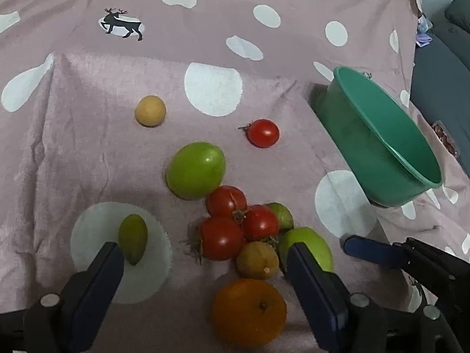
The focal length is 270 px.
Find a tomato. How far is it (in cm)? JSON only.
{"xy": [226, 199], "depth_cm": 18.4}
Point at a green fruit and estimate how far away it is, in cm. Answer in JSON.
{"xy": [195, 172], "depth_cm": 17.3}
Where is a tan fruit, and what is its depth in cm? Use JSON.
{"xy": [257, 261], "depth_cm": 16.4}
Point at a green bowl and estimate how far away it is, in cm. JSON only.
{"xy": [391, 158], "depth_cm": 21.6}
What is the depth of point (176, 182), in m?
0.18
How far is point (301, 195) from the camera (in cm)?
23.5
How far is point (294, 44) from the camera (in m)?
0.50
